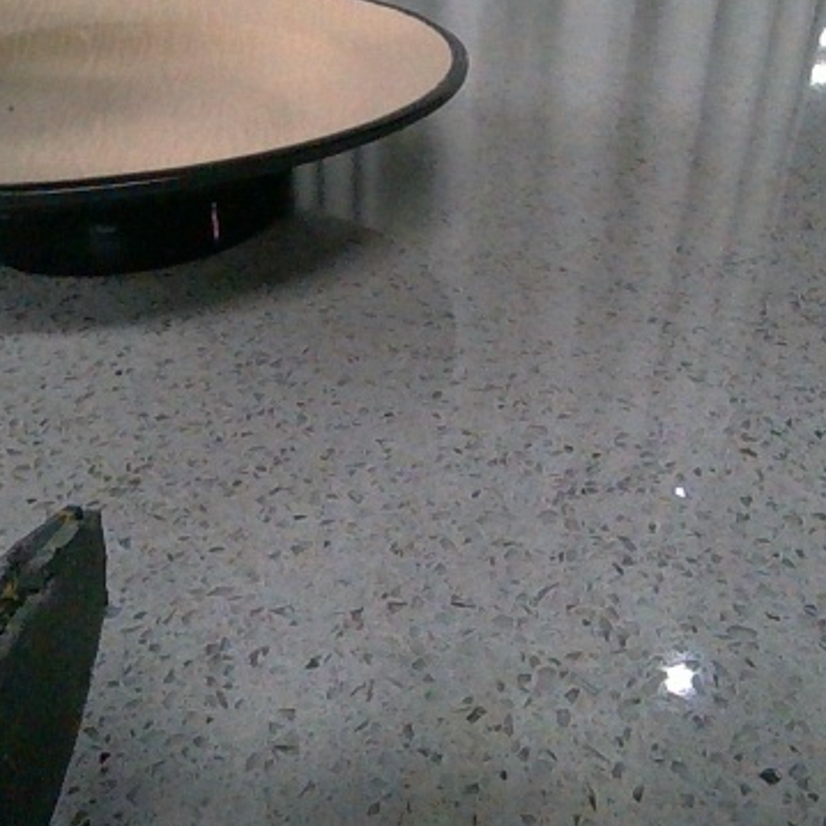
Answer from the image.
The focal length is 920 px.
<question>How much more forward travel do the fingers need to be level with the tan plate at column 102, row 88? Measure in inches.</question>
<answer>10.0 inches</answer>
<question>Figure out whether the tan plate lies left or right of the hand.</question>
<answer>left</answer>
